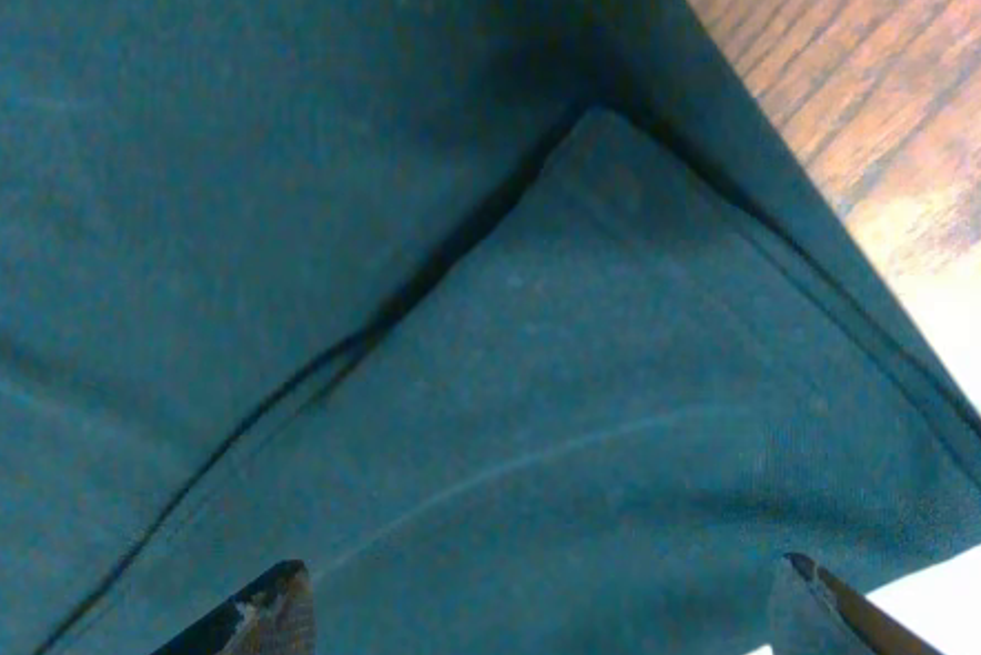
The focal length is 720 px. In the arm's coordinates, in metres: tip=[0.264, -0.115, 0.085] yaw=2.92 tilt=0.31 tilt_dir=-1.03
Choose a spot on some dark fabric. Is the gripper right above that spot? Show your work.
Dark fabric: pixel (180, 167)
Where the gripper would land: (619, 409)
Error right in the image ≈ -0.125 m
Error up in the image ≈ 0.062 m
Image right, in the arm's axes = (cos(yaw), sin(yaw)) = (cos(2.92), sin(2.92)) = (-0.976, 0.220)
Image up, in the arm's axes = (-sin(yaw), cos(yaw)) = (-0.220, -0.976)
Move = error right × image right + error up × image up = -0.125 × (-0.976, 0.220) + 0.062 × (-0.220, -0.976) = (0.108, -0.088) m
Goal = tip + move = (0.264, -0.115) + (0.108, -0.088) = (0.372, -0.203) m
Distance to move = √(0.108² + (-0.088)²) = 0.139 m
Lined up (within 0.02 m)? 0.139 ≥ 0.02, so no
